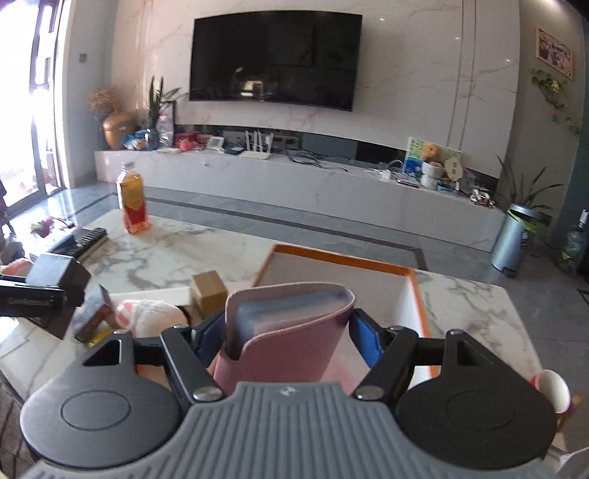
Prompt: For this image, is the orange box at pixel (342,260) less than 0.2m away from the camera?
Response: no

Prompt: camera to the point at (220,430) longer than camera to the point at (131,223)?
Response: no

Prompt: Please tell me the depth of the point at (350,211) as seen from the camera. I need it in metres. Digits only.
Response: 1.75

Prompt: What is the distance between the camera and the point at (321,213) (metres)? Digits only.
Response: 1.81

